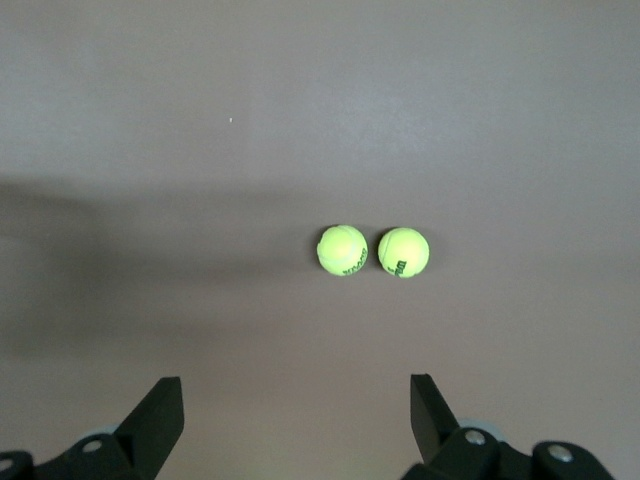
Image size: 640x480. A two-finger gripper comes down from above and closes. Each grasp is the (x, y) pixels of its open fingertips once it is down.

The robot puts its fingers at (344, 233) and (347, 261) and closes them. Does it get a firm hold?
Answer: No

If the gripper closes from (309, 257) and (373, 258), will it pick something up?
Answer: Yes

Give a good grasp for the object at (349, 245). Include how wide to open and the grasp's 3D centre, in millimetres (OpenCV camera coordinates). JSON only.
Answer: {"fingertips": [[310, 255], [373, 241]], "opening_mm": 86, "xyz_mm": [26, 9, 521]}

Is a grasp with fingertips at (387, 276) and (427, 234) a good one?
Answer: Yes

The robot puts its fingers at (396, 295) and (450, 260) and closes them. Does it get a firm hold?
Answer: No

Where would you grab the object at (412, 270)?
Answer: [[376, 270], [427, 230]]

